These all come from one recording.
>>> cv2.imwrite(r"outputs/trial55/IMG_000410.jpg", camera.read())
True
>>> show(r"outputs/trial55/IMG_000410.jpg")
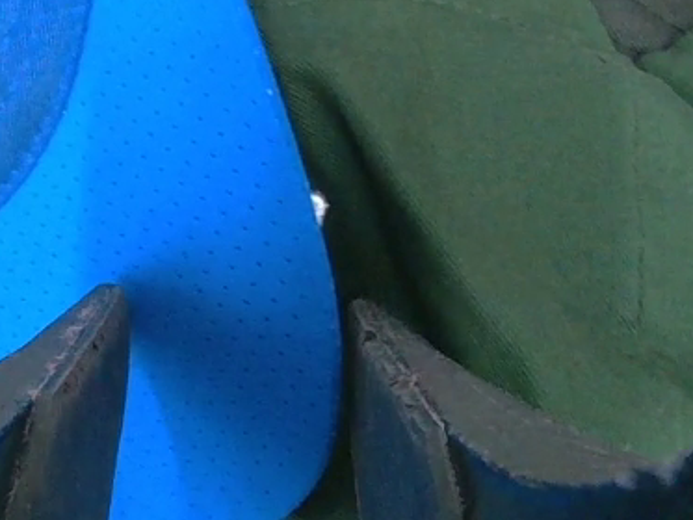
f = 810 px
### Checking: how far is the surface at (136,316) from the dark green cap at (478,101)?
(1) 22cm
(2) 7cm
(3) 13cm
(2)

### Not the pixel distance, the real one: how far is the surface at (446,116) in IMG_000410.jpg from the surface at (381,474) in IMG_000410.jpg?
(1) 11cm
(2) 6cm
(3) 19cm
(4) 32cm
(2)

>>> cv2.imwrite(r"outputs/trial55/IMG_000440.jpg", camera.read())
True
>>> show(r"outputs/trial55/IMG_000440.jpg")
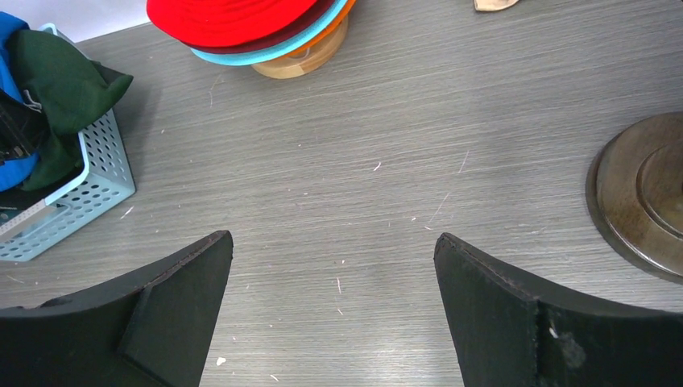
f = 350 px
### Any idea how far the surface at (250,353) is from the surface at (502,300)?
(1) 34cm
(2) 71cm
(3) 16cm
(1)

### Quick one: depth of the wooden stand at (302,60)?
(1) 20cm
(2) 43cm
(2)

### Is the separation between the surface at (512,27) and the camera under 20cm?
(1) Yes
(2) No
(2)

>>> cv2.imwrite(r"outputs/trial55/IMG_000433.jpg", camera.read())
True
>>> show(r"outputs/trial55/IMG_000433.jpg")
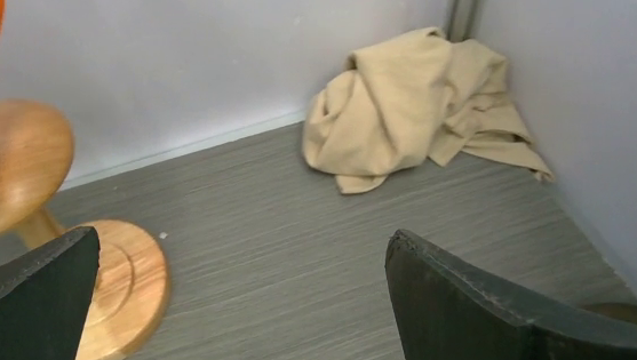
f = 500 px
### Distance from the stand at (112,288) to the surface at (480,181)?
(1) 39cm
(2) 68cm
(1)

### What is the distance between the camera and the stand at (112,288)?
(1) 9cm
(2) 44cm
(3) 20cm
(2)

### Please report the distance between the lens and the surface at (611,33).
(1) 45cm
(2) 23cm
(1)

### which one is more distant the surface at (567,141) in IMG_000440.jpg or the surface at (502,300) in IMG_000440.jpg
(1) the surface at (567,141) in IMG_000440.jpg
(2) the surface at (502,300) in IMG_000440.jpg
(1)

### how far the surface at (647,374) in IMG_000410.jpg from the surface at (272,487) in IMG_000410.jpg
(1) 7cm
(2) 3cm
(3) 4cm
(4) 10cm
(1)

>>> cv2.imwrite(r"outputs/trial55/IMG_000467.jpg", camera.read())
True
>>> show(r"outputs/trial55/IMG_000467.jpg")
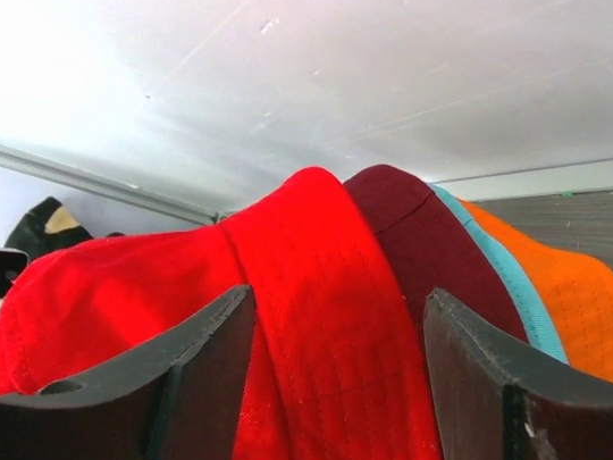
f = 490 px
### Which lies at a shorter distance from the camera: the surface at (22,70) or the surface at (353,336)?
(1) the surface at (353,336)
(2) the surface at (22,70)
(1)

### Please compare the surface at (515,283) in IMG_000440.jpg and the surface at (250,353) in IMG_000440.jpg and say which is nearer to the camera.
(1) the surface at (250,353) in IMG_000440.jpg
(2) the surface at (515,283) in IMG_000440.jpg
(2)

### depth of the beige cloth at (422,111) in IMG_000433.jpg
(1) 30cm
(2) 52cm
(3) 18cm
(2)

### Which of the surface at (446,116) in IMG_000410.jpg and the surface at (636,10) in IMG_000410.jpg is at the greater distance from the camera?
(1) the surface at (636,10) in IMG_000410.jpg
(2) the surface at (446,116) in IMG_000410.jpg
(1)

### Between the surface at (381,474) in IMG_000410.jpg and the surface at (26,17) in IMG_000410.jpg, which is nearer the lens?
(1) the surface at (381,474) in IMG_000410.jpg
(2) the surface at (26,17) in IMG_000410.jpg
(1)

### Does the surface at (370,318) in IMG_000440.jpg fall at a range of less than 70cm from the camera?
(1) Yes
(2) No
(1)

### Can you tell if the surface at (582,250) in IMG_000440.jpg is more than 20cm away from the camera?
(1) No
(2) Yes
(2)

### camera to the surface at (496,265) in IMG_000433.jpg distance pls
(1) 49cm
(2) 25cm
(1)

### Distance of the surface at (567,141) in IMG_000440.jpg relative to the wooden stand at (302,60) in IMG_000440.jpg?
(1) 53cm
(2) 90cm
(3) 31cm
(3)

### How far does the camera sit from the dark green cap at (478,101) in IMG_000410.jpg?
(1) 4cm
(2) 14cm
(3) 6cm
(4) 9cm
(2)

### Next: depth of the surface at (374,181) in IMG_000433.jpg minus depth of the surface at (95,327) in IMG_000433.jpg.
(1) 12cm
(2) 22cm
(1)

